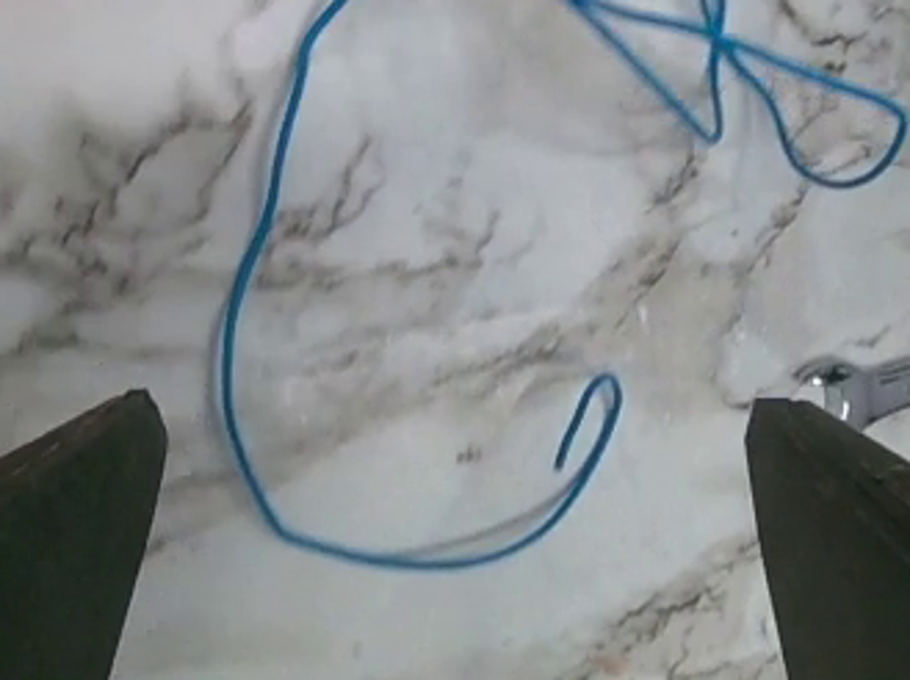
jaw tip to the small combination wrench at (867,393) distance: 16.5 centimetres
